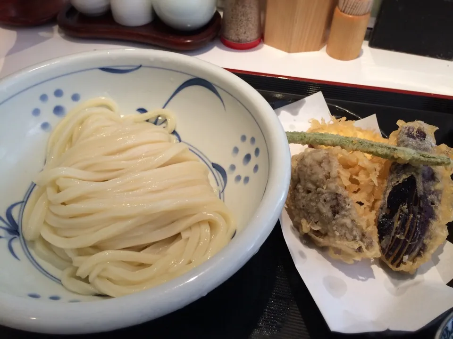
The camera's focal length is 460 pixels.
- How long is the purple eggplant skin, as best you can tell?
- About 0.105 m.
- Depth estimate for the purple eggplant skin, please.
- Maybe 0.328 m.
